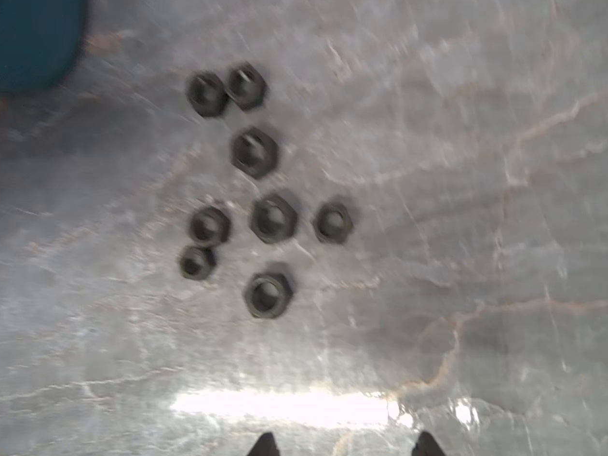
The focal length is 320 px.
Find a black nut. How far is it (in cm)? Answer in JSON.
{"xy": [254, 149], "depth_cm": 18.6}
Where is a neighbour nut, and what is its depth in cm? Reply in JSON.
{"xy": [206, 93], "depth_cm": 18.8}
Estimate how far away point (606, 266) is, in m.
0.170
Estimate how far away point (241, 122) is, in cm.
19.1
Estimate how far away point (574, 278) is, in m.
0.172
